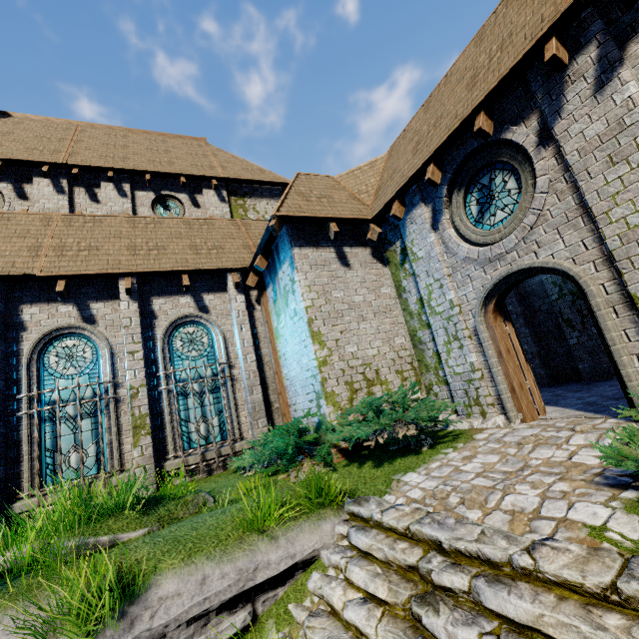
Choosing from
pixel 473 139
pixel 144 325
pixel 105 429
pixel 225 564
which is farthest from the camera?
pixel 144 325

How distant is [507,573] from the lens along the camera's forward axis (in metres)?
3.03

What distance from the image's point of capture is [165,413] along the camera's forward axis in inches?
347

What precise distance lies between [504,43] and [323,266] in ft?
18.9

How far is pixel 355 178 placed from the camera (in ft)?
37.3

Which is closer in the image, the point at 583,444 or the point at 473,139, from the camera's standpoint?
the point at 583,444

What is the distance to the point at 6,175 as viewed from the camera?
11.7 metres

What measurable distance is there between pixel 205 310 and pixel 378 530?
25.8 feet

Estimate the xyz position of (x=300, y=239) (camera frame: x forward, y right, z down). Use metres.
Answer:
(8.68, -0.53, -2.18)

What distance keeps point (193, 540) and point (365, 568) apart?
2433 millimetres

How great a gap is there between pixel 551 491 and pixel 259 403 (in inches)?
288

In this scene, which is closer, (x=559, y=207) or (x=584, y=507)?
(x=584, y=507)

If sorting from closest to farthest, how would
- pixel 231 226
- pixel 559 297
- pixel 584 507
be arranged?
pixel 584 507
pixel 559 297
pixel 231 226

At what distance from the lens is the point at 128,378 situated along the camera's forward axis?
836cm

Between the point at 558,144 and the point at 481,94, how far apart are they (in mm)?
1880

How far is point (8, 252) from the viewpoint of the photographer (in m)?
8.62

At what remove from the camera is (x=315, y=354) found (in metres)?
7.86

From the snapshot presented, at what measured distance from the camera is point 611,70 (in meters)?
4.50

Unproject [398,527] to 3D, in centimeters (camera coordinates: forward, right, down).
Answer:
(418, 104, 272)

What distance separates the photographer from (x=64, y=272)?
8.51 m

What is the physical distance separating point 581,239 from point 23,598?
9082mm

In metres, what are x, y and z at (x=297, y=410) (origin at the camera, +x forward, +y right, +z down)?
(9.34, -0.66, 2.67)

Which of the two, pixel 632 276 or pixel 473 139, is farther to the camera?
pixel 473 139
